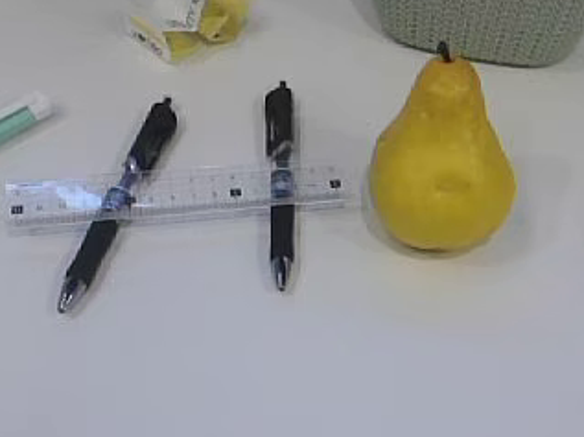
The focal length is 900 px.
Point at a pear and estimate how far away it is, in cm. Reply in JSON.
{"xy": [441, 174], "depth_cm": 40.4}
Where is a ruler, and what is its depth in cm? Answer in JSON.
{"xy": [203, 192], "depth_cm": 44.1}
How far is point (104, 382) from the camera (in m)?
0.383
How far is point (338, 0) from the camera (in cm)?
57.1
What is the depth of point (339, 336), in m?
0.409
